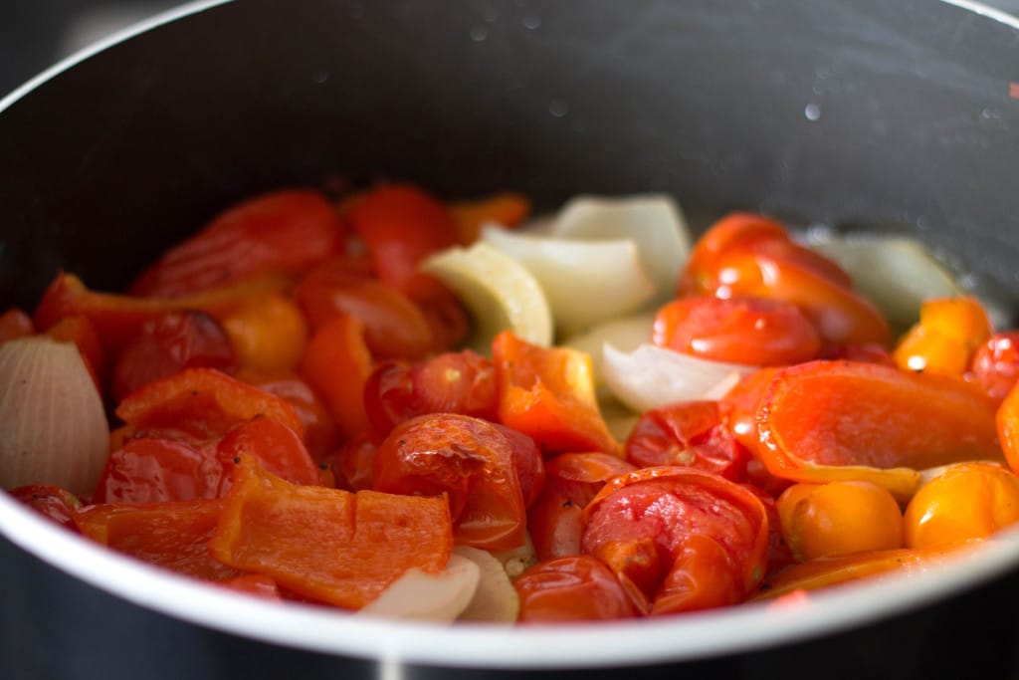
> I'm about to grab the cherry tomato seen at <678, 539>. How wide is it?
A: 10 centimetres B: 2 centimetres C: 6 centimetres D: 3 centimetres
D
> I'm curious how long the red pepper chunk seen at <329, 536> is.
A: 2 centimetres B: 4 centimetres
B
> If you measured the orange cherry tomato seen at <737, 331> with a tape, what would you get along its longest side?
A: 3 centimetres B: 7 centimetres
A
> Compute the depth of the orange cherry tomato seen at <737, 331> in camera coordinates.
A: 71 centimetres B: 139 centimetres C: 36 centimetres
C
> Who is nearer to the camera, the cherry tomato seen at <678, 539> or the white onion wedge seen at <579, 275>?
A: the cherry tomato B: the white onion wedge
A
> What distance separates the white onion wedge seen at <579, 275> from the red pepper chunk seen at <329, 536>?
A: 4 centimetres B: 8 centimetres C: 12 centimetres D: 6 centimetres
C
